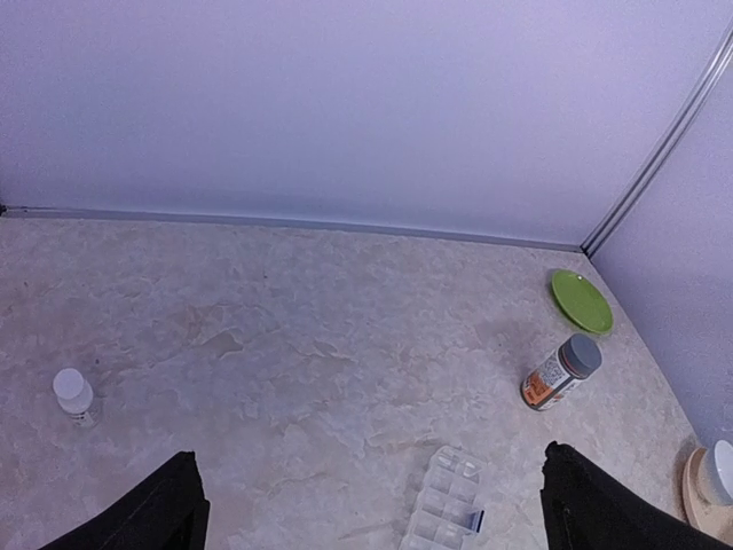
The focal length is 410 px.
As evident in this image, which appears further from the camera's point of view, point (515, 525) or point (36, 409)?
point (515, 525)

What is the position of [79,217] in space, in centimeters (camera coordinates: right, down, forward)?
(-39.8, -8.1, 45.8)

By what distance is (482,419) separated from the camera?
0.445 metres

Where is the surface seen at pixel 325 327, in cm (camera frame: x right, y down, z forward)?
(-4.9, 6.0, 46.7)

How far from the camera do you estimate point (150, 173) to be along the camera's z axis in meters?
0.478

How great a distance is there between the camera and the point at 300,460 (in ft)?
1.140

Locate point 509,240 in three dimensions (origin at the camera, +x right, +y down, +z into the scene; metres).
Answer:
(0.283, -0.072, 0.779)

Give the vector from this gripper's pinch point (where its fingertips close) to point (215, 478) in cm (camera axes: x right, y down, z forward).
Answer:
(-13.4, 12.6, 21.3)

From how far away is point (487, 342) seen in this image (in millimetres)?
538

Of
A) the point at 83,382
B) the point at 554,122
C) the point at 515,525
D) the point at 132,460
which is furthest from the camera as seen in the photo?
the point at 554,122

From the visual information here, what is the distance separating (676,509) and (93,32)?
3.281 ft

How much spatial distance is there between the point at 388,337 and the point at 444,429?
0.428 ft

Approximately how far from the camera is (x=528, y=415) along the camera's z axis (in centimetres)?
46.9

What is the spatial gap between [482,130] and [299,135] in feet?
0.904

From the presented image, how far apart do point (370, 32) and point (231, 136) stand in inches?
8.49

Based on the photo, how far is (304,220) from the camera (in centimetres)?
61.5

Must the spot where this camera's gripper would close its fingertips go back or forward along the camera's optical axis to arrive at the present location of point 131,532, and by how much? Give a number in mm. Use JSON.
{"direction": "back", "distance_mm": 36}

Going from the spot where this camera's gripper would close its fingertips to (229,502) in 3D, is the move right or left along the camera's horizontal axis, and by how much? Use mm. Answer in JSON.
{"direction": "left", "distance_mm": 120}

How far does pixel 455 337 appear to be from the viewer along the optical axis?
524 millimetres

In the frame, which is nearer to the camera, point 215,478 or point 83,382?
point 83,382

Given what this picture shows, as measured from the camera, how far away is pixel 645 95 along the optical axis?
0.584 metres

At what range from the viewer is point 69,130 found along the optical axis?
1.272 ft

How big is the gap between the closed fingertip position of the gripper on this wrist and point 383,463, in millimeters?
307

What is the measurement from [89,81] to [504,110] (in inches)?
22.28

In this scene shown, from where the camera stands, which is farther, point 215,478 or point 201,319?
point 201,319

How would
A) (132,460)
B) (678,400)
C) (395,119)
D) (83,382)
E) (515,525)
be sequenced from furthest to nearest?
1. (678,400)
2. (395,119)
3. (515,525)
4. (132,460)
5. (83,382)

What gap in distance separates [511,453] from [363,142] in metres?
0.444
